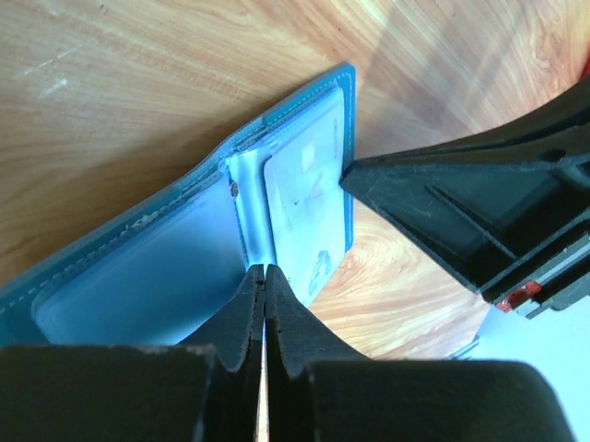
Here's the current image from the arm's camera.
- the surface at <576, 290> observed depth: 6.7 in
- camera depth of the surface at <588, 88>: 6.8 in
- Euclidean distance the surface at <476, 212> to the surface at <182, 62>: 5.4 in
